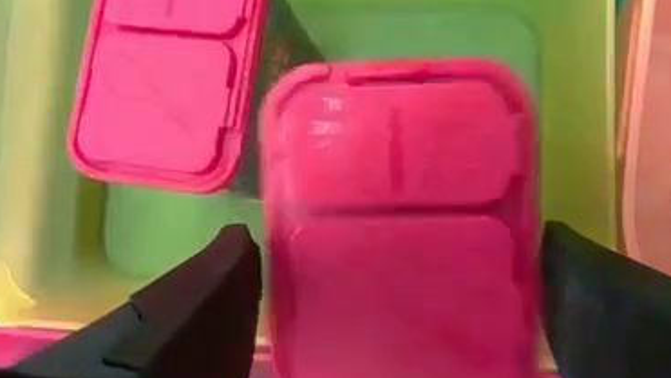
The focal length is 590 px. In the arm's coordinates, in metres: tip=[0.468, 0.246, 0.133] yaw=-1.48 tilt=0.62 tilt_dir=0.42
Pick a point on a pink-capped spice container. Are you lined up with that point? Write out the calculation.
Pink-capped spice container: pixel (402, 239)
Where the gripper would land if it went straight down: (395, 255)
Offset right in the image ≈ 0.003 m
Offset up in the image ≈ 0.002 m
Image right, in the arm's axes = (cos(yaw), sin(yaw)) = (cos(-1.48), sin(-1.48)) = (0.091, -0.996)
Image up, in the arm's axes = (-sin(yaw), cos(yaw)) = (0.996, 0.091)
Move = offset right × image right + offset up × image up = 0.003 × (0.091, -0.996) + 0.002 × (0.996, 0.091) = (0.002, -0.003) m
Goal = tip + move = (0.468, 0.246) + (0.002, -0.003) = (0.470, 0.243) m
Distance to move = √(0.002² + (-0.003)²) = 0.004 m
Lined up (within 0.02 m)? 0.004 < 0.02, so yes
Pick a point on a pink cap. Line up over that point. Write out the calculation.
Pink cap: pixel (299, 257)
Where the gripper would land if it went straight down: (395, 255)
Offset right in the image ≈ -0.014 m
Offset up in the image ≈ -0.001 m
Image right, in the arm's axes = (cos(yaw), sin(yaw)) = (cos(-1.48), sin(-1.48)) = (0.091, -0.996)
Image up, in the arm's axes = (-sin(yaw), cos(yaw)) = (0.996, 0.091)
Move = offset right × image right + offset up × image up = -0.014 × (0.091, -0.996) + (-0.001) × (0.996, 0.091) = (-0.002, 0.014) m
Goal = tip + move = (0.468, 0.246) + (-0.002, 0.014) = (0.466, 0.260) m
Distance to move = √((-0.002)² + 0.014²) = 0.014 m
Lined up before moving (within 0.02 m)? 0.014 < 0.02, so yes
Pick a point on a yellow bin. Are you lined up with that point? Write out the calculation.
Yellow bin: pixel (29, 132)
Where the gripper would land if it went straight down: (395, 255)
Offset right in the image ≈ -0.128 m
Offset up in the image ≈ 0.046 m
Image right, in the arm's axes = (cos(yaw), sin(yaw)) = (cos(-1.48), sin(-1.48)) = (0.091, -0.996)
Image up, in the arm's axes = (-sin(yaw), cos(yaw)) = (0.996, 0.091)
Move = offset right × image right + offset up × image up = -0.128 × (0.091, -0.996) + 0.046 × (0.996, 0.091) = (0.034, 0.132) m
Goal = tip + move = (0.468, 0.246) + (0.034, 0.132) = (0.502, 0.378) m
Distance to move = √(0.034² + 0.132²) = 0.136 m
Lined up (within 0.02 m)? 0.136 ≥ 0.02, so no
